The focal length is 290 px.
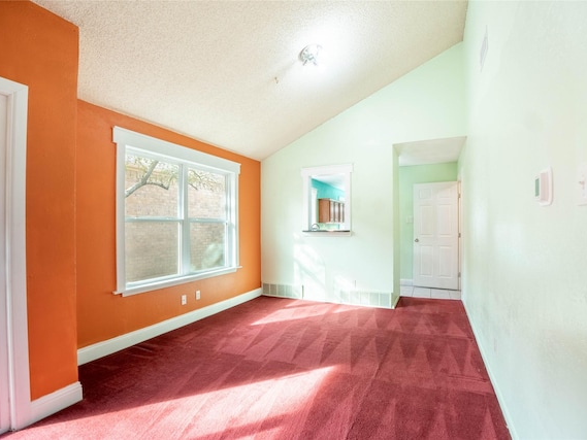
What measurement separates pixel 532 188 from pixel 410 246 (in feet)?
14.2

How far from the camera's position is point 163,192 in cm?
323

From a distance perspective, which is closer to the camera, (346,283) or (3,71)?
(3,71)

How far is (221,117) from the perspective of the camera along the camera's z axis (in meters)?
3.31

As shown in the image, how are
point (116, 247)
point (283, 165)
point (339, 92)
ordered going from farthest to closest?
point (283, 165)
point (339, 92)
point (116, 247)

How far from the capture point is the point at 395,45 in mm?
3204

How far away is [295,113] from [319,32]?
3.98 ft

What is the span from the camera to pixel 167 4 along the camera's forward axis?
1976mm

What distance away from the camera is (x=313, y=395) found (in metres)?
1.98

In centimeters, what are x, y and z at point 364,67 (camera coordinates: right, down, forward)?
(85, -181, 337)

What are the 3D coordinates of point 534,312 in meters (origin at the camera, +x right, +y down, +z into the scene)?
(1.05, 0.40, 1.22)

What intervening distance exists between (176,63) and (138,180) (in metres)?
1.24

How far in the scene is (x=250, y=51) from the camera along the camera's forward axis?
2.58 metres

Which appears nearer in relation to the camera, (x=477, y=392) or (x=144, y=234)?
(x=477, y=392)

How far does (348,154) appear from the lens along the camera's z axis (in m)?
4.21

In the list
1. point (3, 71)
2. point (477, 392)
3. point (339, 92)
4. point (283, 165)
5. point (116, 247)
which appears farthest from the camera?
point (283, 165)

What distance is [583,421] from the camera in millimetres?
811

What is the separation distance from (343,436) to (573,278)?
1.38m

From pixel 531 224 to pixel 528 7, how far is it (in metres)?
0.95

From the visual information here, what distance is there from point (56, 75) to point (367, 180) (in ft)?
11.3

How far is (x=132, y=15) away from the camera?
6.46ft

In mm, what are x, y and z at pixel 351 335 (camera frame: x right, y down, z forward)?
(618, 1231, 3038)

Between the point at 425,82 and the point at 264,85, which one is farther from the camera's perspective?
the point at 425,82
